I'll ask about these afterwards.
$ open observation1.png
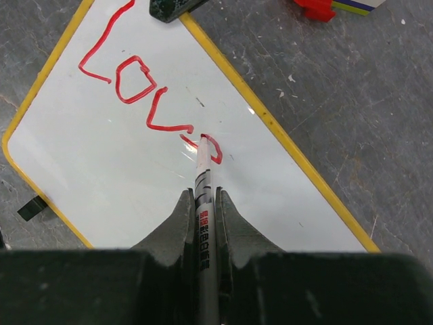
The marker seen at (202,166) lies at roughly 163 mm from the camera.
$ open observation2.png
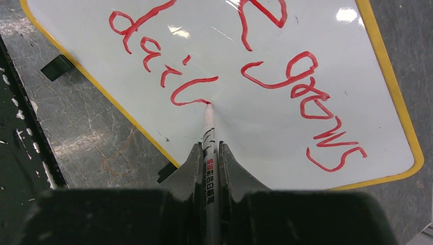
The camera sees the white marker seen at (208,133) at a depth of 154 mm.
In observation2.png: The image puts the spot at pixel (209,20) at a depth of 153 mm.
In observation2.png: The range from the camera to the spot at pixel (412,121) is 465 mm.
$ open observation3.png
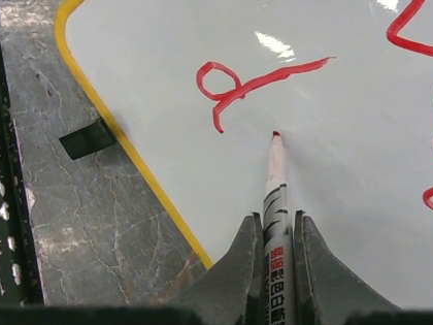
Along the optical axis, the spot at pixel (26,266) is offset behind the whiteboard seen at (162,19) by 55 mm.
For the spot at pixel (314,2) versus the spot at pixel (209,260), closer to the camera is the spot at pixel (314,2).
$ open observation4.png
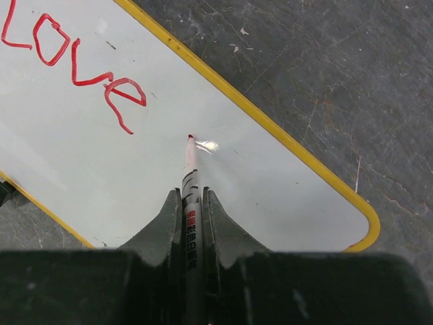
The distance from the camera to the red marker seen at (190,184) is 147 mm.
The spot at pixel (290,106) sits 358 mm from the camera.
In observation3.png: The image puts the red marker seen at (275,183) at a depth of 160 mm.
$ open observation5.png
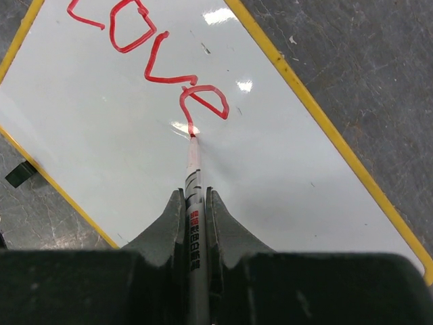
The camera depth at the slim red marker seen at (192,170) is 159 mm.
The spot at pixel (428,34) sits 409 mm from the camera.
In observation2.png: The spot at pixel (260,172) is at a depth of 222 mm.
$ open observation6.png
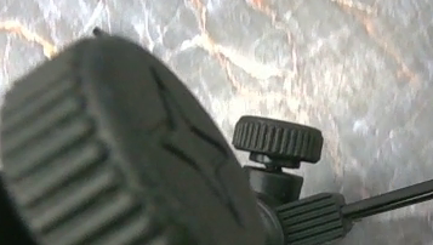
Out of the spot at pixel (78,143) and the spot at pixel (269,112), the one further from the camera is the spot at pixel (269,112).
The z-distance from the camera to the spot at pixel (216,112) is 197 mm.
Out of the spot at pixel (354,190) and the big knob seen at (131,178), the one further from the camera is the spot at pixel (354,190).
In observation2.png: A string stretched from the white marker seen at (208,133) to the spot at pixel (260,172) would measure 95 mm.
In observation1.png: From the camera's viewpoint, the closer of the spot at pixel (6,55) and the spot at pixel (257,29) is the spot at pixel (6,55).
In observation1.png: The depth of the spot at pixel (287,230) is 194 mm.
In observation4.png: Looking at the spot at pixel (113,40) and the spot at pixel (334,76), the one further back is the spot at pixel (334,76).
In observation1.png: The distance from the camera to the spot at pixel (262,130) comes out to 174 mm.
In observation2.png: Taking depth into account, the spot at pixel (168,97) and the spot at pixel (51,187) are 157 mm apart.
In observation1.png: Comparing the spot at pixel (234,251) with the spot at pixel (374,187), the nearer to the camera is the spot at pixel (234,251).
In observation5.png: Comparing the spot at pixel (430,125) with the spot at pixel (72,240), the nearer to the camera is the spot at pixel (72,240).
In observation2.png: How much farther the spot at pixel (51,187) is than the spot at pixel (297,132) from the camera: 39 mm.
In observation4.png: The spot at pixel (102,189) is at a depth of 234 mm.
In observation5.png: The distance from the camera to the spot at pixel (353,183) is 171 mm.
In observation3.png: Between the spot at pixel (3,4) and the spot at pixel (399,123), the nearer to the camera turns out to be the spot at pixel (399,123).
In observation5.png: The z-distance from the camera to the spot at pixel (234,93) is 168 mm.
